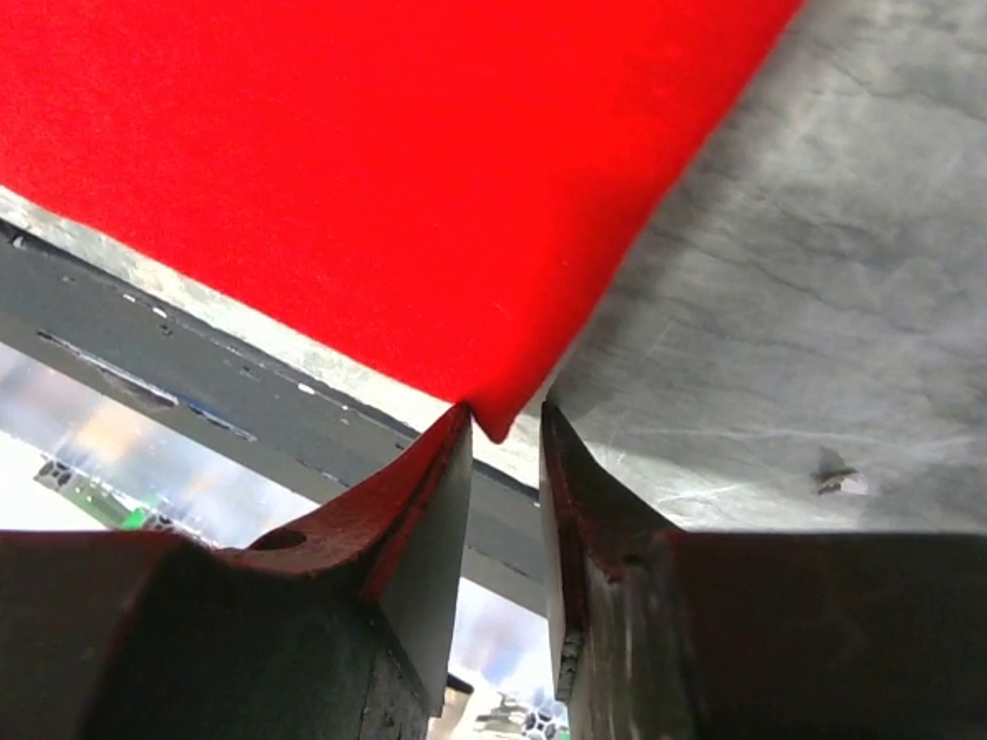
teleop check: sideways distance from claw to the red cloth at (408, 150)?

1.2 cm to the left.

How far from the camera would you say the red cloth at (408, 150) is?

9.7 cm.

